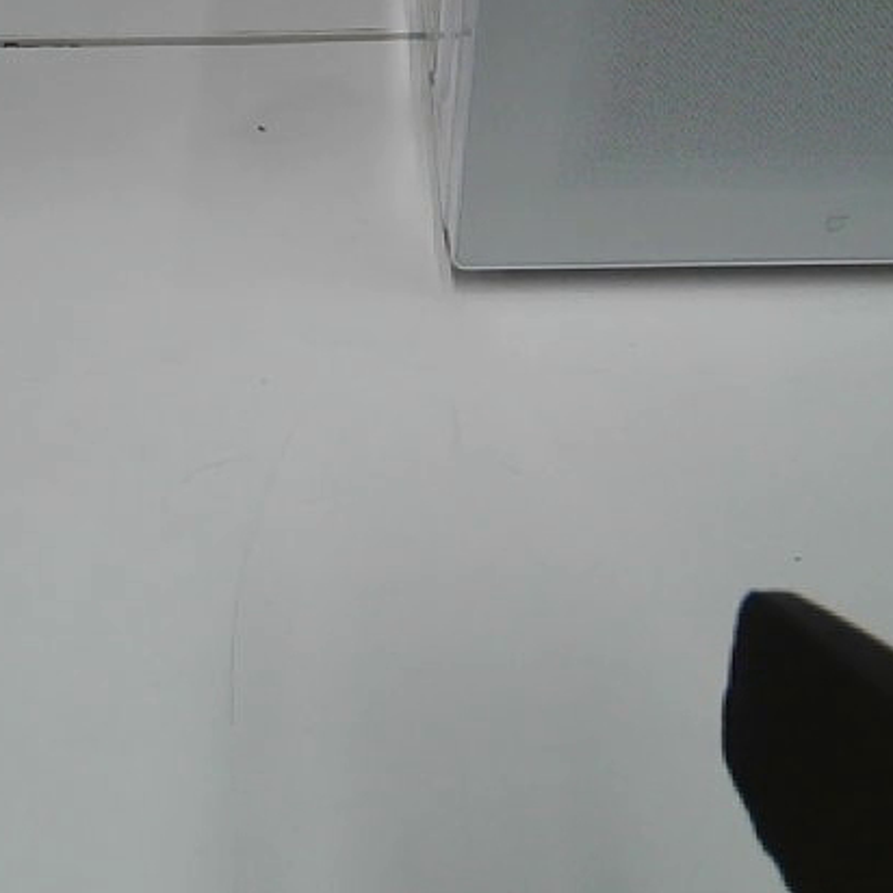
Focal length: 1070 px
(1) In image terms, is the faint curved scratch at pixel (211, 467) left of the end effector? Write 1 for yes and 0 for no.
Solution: 1
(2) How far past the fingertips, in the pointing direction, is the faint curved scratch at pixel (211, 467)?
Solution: 0.335 metres
